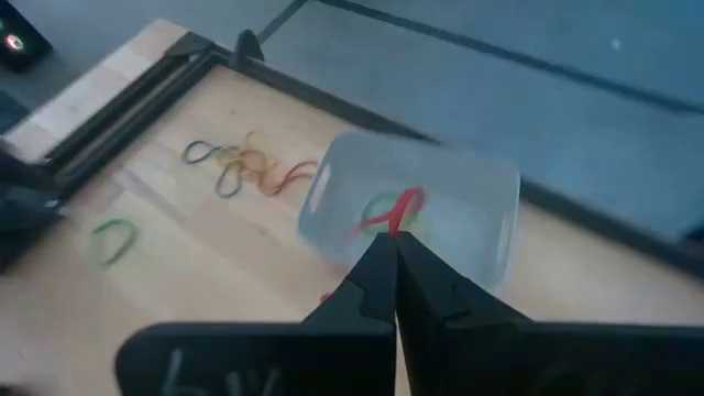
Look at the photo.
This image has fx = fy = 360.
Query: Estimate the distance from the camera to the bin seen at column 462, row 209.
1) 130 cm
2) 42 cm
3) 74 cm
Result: 2
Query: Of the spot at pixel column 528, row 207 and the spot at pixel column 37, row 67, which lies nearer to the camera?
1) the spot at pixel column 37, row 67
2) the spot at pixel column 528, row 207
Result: 2
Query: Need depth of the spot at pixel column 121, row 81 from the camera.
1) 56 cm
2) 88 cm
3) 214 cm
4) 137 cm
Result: 1
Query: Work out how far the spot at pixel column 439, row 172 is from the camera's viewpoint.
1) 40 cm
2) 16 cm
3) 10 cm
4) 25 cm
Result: 1
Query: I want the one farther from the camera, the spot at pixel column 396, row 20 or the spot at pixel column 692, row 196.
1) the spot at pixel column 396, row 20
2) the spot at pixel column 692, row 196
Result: 1
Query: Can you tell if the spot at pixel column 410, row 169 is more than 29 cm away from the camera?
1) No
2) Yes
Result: 2
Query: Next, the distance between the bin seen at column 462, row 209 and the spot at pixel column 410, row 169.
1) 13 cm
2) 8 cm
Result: 2
